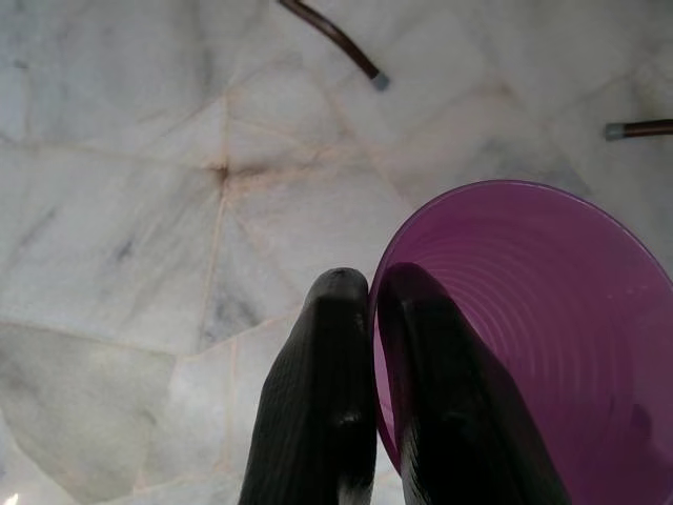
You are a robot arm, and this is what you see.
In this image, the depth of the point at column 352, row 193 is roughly 72.0 cm.
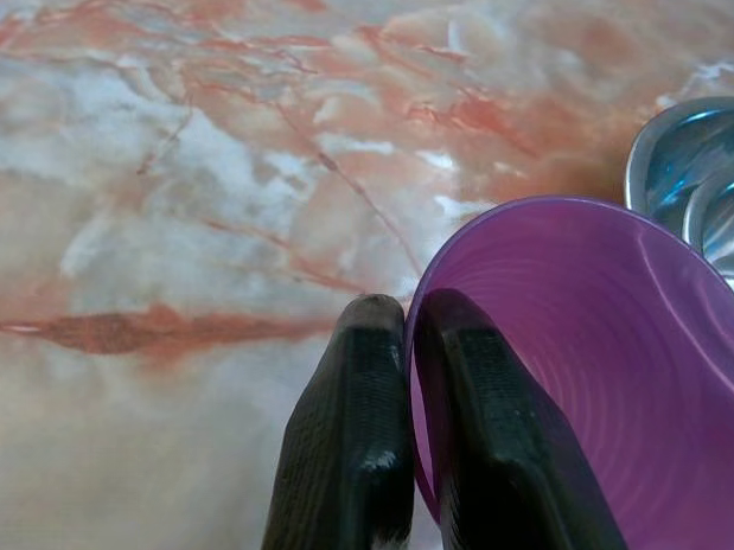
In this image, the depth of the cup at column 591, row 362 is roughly 13.0 cm.
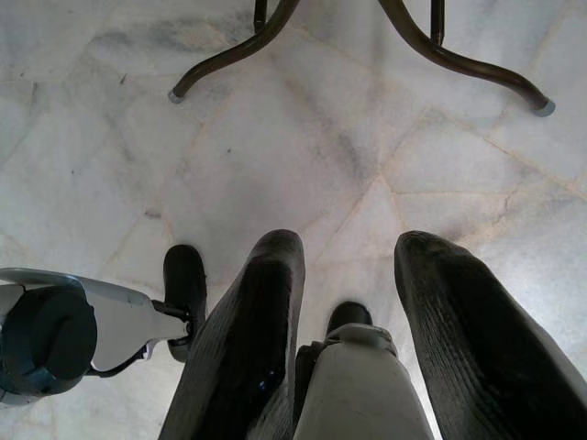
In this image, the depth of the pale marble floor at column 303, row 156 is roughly 65.8 cm.
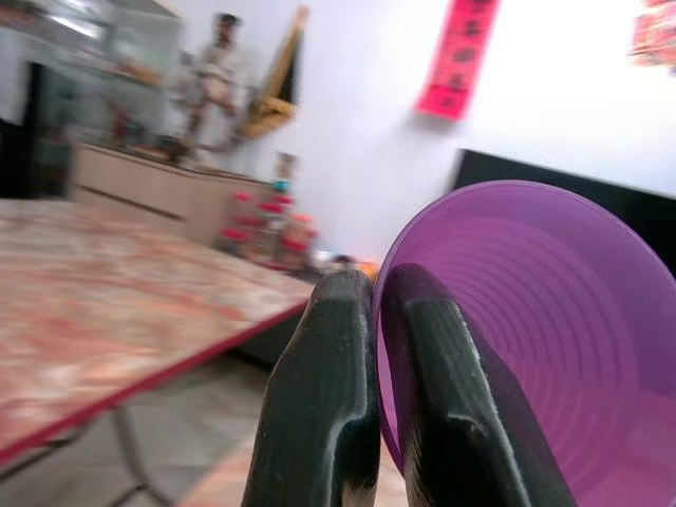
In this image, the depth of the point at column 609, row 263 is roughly 11.5 cm.
